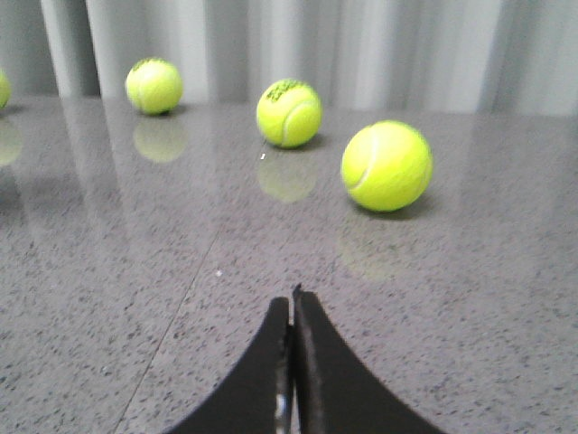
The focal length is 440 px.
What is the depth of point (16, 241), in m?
0.30
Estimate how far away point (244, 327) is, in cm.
22.2
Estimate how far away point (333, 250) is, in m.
0.29
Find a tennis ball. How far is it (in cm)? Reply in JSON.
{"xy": [290, 110], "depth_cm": 43.3}
